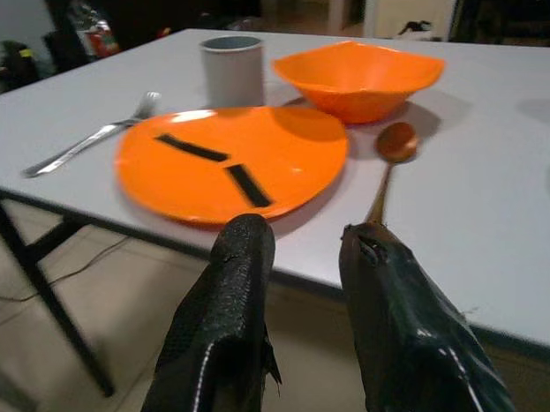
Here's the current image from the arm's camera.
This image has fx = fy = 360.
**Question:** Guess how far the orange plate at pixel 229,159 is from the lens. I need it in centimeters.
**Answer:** 37.1 cm

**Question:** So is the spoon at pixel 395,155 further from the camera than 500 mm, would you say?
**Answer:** no

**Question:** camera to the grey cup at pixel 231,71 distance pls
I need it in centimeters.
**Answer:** 42.7 cm

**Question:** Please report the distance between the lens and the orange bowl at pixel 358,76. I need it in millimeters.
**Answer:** 490 mm

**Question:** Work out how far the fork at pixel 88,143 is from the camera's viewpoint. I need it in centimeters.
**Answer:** 41.6 cm

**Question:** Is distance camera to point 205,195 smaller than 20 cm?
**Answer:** no

